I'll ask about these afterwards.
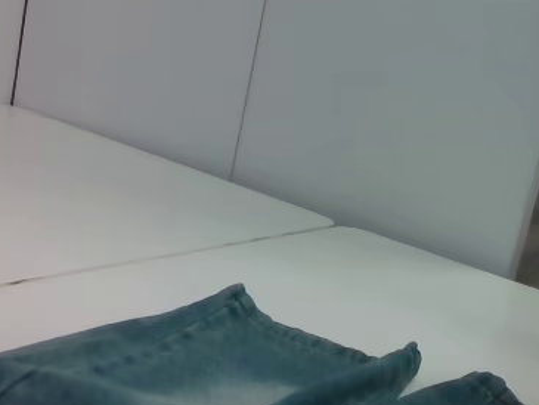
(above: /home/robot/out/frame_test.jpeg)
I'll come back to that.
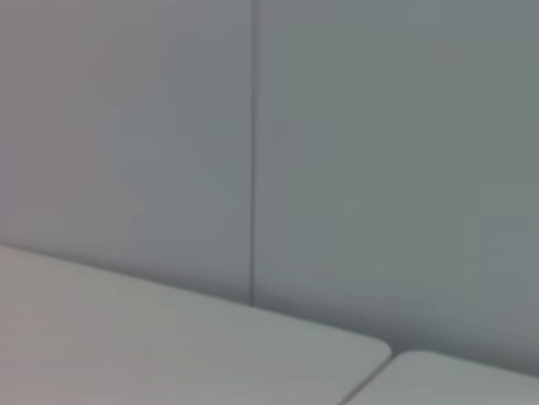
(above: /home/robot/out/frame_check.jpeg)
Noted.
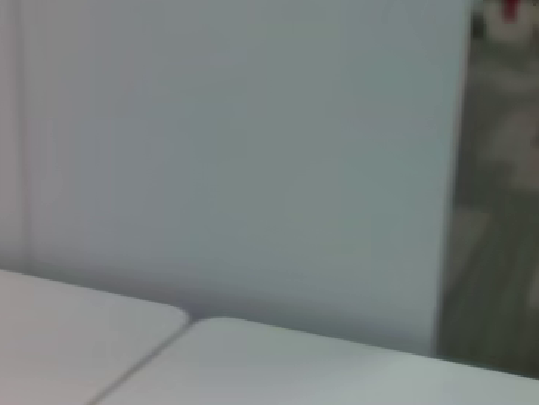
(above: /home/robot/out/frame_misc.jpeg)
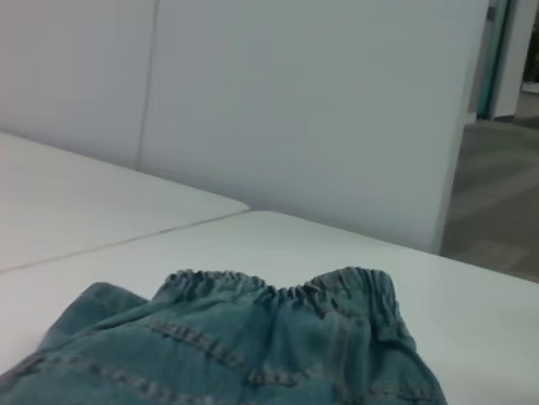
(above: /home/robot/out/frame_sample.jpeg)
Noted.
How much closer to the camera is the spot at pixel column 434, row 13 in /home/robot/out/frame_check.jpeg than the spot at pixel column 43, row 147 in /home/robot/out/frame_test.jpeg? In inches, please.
13.3 inches
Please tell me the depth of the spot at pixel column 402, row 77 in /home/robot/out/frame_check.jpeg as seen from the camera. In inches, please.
32.2 inches
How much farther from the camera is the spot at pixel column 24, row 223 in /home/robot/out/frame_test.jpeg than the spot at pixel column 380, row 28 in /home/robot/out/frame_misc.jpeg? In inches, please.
4.7 inches
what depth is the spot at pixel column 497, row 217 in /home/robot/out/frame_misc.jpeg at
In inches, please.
127.8 inches
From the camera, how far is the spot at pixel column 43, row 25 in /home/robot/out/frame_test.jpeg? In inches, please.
50.8 inches
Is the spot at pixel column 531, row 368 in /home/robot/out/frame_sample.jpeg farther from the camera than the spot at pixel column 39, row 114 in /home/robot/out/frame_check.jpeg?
nope
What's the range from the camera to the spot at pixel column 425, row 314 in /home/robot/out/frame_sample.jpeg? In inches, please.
28.1 inches
